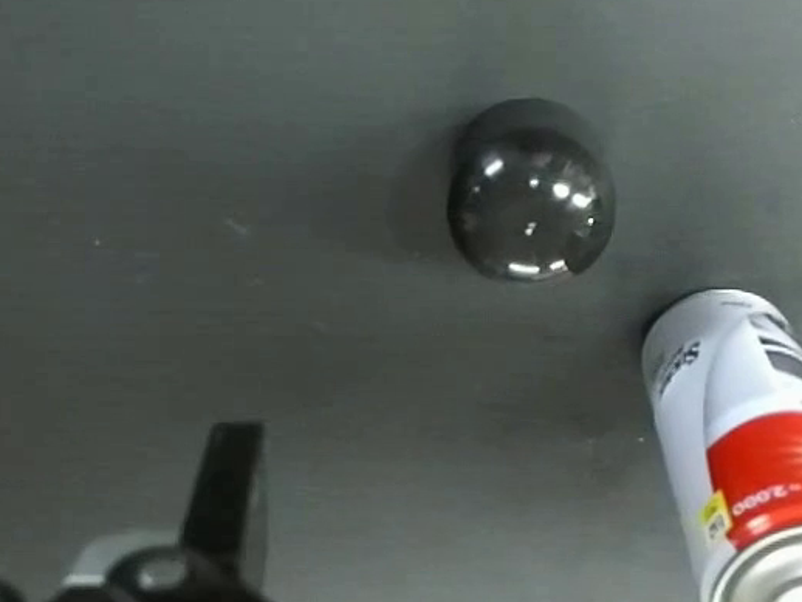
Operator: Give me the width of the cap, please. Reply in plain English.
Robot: 5.0 centimetres or so.
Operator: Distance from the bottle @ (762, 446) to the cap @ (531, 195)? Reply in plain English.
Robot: roughly 9.9 centimetres
